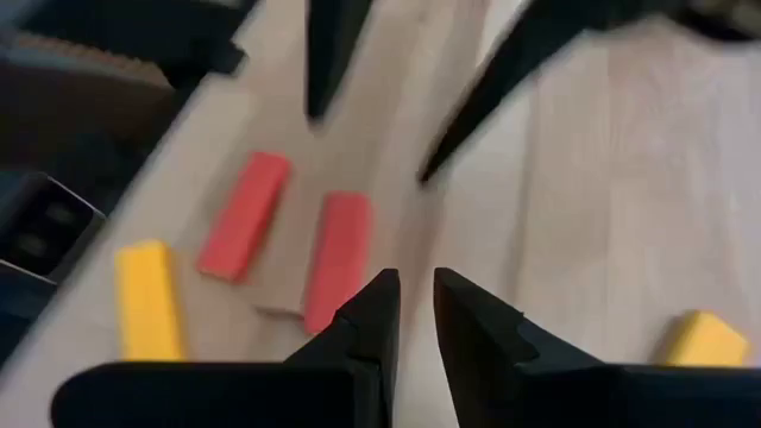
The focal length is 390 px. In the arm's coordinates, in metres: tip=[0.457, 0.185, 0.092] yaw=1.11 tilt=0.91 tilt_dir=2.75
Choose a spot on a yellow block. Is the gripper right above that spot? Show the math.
Yellow block: pixel (151, 339)
Spot straight below the gripper: (419, 349)
Error right in the image ≈ -0.122 m
Error up in the image ≈ 0.001 m
Image right, in the arm's axes = (cos(yaw), sin(yaw)) = (cos(1.11), sin(1.11)) = (0.445, 0.896)
Image up, in the arm's axes = (-sin(yaw), cos(yaw)) = (-0.896, 0.445)
Move = error right * image right + error up * image up = -0.122 * (0.445, 0.896) + 0.001 * (-0.896, 0.445) = (-0.055, -0.109) m
Goal = tip + move = (0.457, 0.185) + (-0.055, -0.109) = (0.402, 0.076) m
Distance to move = sqrt((-0.055)^2 + (-0.109)^2) = 0.122 m
Lined up (within 0.02 m)? 0.122 >= 0.02, so no
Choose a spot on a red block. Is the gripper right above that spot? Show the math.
Red block: pixel (233, 239)
Spot straight below the gripper: (419, 349)
Error right in the image ≈ -0.094 m
Error up in the image ≈ 0.052 m
Image right, in the arm's axes = (cos(yaw), sin(yaw)) = (cos(1.11), sin(1.11)) = (0.445, 0.896)
Image up, in the arm's axes = (-sin(yaw), cos(yaw)) = (-0.896, 0.445)
Move = error right * image right + error up * image up = -0.094 * (0.445, 0.896) + 0.052 * (-0.896, 0.445) = (-0.088, -0.061) m
Goal = tip + move = (0.457, 0.185) + (-0.088, -0.061) = (0.369, 0.124) m
Distance to move = sqrt((-0.088)^2 + (-0.061)^2) = 0.107 m
Lined up (within 0.02 m)? 0.107 >= 0.02, so no
